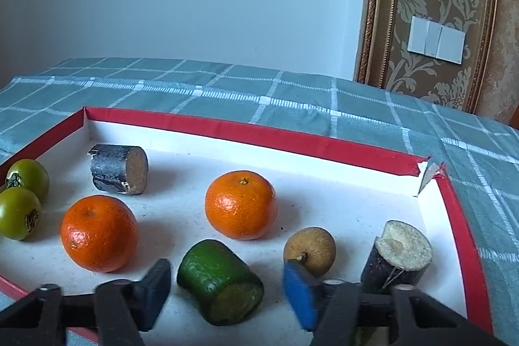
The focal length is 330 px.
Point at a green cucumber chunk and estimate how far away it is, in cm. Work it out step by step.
Location: (227, 292)
Opposite edges: (197, 304), (242, 260)
Size in the image = sqrt((242 - 197)^2 + (304 - 260)^2) = 63 px
Physical size ≈ 2.9 cm
Depth = focal length * physical size / size in the image = 330 * 2.9 / 63 = 15.2 cm
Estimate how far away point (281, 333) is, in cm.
15.0
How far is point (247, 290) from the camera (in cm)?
14.6
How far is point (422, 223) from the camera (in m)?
0.22
